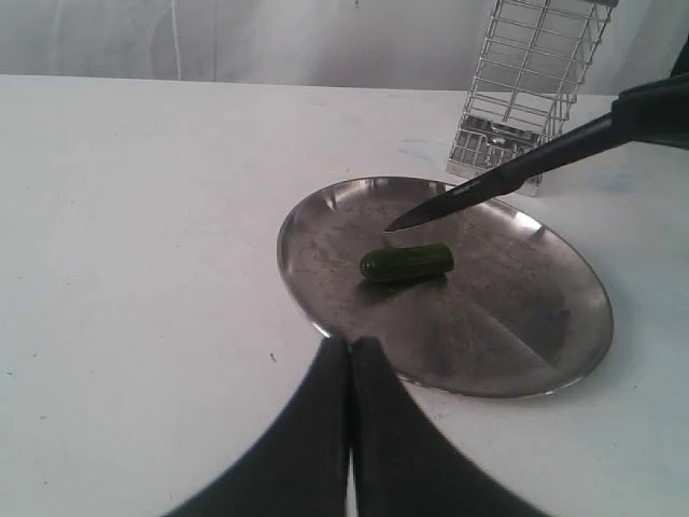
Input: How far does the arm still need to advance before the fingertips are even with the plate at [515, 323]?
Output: approx. 24.0cm
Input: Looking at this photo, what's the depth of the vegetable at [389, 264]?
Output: approx. 39.3cm
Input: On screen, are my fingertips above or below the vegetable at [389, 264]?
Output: below
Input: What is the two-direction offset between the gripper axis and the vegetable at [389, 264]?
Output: right: 3.3cm, down: 8.7cm
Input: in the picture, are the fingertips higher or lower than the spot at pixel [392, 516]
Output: higher
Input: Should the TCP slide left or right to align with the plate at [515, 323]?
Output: right
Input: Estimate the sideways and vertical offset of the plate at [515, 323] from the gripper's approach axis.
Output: right: 12.4cm, down: 12.6cm
